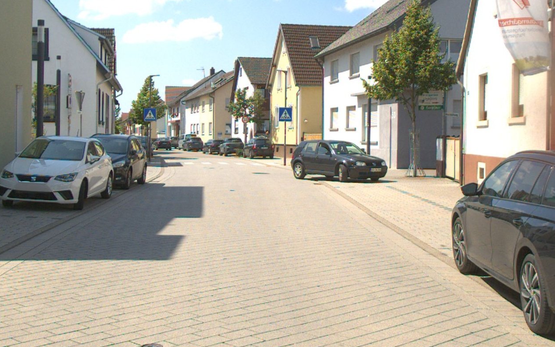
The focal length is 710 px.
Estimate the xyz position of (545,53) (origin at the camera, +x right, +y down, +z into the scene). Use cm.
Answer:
(552, -236, 1487)

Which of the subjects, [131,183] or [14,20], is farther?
[14,20]

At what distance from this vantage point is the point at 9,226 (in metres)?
11.8

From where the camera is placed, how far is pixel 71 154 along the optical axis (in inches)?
680

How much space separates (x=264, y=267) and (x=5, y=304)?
121 inches

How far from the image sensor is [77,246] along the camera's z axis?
1012cm

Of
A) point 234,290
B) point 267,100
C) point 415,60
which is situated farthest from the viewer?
point 267,100

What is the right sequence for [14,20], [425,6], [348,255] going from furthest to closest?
[425,6] > [14,20] > [348,255]

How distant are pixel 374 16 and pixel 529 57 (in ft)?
103

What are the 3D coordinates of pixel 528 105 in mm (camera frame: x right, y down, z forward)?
(5857, -1524, 16896)

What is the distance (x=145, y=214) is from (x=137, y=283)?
701 centimetres

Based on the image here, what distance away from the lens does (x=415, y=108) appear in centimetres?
2844

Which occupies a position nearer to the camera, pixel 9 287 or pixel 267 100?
pixel 9 287

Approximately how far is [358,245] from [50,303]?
5206 mm

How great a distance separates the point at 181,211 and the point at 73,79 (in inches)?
932

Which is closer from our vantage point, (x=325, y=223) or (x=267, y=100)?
(x=325, y=223)

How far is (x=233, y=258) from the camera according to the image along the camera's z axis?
911cm

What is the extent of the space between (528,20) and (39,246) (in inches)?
420

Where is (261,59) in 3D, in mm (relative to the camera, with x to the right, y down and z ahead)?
(-1547, -10744, 70366)

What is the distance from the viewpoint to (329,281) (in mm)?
7897

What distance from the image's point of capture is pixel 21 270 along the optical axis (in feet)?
26.7

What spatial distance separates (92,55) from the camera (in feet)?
119

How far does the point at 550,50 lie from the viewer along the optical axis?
1479 centimetres
